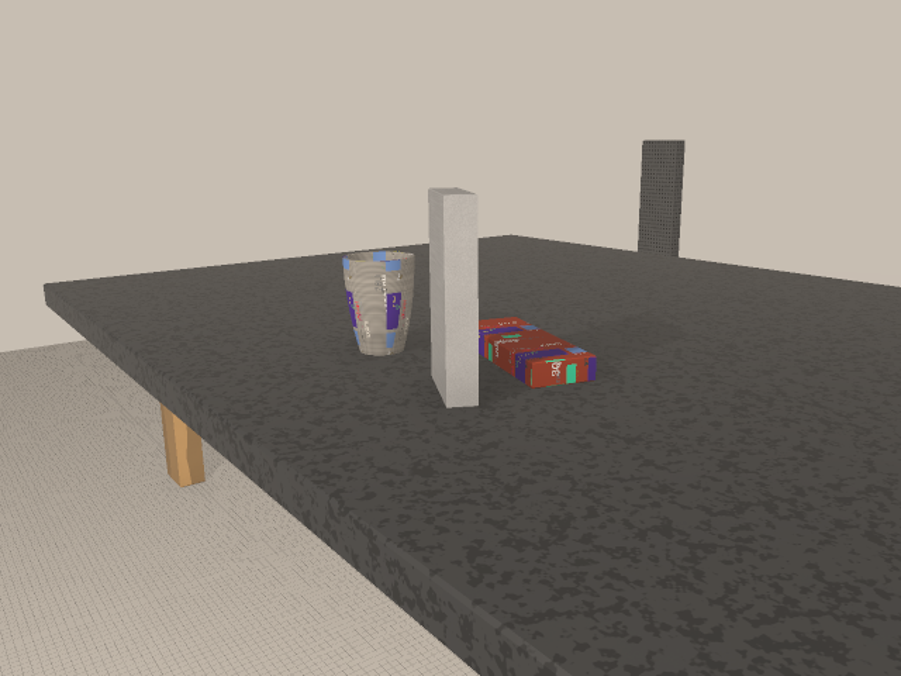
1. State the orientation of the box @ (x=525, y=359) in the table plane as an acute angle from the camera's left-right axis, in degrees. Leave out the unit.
70
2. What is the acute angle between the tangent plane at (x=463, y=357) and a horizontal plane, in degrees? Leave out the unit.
90
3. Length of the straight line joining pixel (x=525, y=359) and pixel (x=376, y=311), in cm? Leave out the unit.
13.9
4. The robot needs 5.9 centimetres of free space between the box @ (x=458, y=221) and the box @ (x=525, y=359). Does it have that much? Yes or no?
No.
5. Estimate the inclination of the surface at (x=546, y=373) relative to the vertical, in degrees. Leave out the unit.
0
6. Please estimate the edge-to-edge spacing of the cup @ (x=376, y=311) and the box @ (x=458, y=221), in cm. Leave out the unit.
6.4
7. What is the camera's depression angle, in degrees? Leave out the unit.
14
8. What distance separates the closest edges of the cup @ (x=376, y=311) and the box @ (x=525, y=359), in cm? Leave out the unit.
4.7
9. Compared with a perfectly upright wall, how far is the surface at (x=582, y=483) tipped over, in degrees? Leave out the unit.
90
